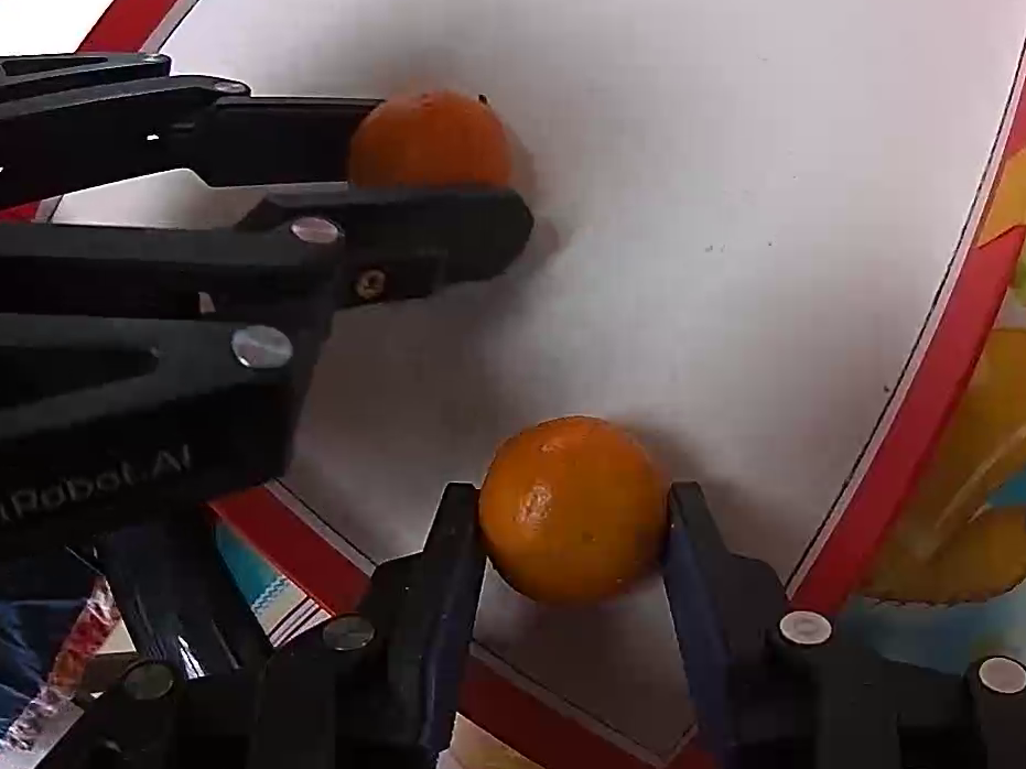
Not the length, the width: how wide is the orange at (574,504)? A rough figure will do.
Approximately 3 centimeters.
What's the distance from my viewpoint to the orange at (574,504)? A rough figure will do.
10 centimeters, roughly.
